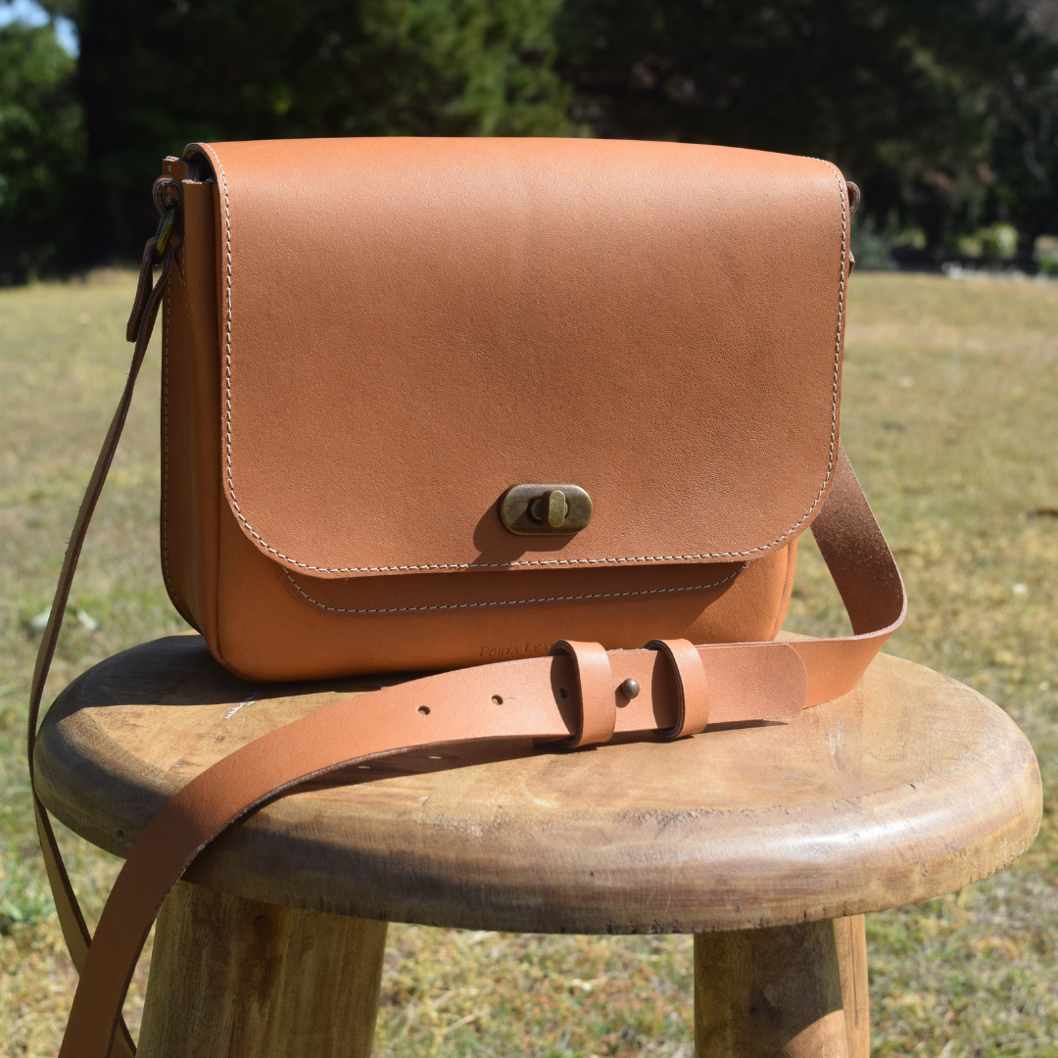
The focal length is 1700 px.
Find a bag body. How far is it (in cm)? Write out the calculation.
Location: (489, 392)
Opposite edges: (167, 445), (838, 344)
Apparent span = √((838 − 167)² + (445 − 344)²) = 679 px
True span ≈ 26.2 cm
Depth = focal length × true span / apparent span = 1700 × 26.2 / 679 = 65.6 cm
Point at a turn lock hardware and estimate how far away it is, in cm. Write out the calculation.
Location: (545, 509)
Opposite edges: (500, 510), (591, 509)
Apparent span = √((591 − 500)² + (510 − 509)²) = 91 px
True span ≈ 3.5 cm
Depth = focal length × true span / apparent span = 1700 × 3.5 / 91 = 65.4 cm
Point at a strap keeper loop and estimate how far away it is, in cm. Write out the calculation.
Location: (592, 692)
Opposite edges: (584, 644), (598, 744)
Apparent span = √((598 − 584)² + (744 − 644)²) = 101 px
True span ≈ 3.7 cm
Depth = focal length × true span / apparent span = 1700 × 3.7 / 101 = 62.3 cm
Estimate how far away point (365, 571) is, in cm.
64.2
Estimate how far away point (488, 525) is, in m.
0.654
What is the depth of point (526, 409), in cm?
65.5
